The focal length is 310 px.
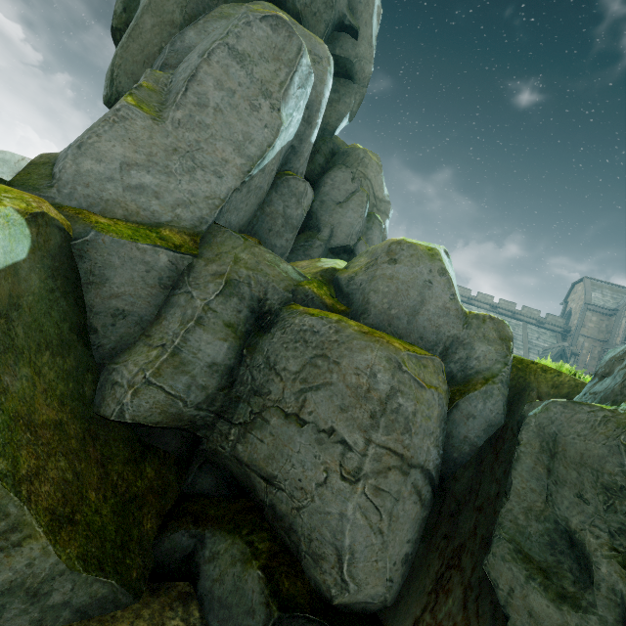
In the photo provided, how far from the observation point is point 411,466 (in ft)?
18.4

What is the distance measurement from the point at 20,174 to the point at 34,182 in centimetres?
51

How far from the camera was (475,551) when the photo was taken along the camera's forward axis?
5770 millimetres

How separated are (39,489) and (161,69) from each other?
37.1 feet

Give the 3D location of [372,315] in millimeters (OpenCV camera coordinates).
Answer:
(1345, 56, 7113)

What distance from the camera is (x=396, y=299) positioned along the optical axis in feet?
23.8

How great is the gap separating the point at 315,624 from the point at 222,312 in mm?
5619

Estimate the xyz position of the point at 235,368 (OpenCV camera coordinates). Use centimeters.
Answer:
(-170, 121, 684)

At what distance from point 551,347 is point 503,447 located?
39.0 metres

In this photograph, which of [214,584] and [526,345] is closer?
[214,584]

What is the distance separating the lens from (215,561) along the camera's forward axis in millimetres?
5828

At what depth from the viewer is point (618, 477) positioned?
161 inches

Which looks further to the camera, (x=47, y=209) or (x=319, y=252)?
(x=319, y=252)

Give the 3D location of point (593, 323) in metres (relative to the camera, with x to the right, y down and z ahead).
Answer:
(35.36, 1.30, 39.50)

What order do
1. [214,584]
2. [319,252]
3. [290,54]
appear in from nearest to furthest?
1. [214,584]
2. [290,54]
3. [319,252]

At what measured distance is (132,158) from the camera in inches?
297

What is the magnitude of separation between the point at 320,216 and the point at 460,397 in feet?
32.8

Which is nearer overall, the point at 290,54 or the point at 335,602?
the point at 335,602

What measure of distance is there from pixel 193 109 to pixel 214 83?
942 millimetres

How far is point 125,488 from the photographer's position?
6004 millimetres

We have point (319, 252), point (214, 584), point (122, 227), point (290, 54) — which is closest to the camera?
point (214, 584)

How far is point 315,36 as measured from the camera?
12.3 metres

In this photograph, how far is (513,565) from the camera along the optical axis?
4750mm
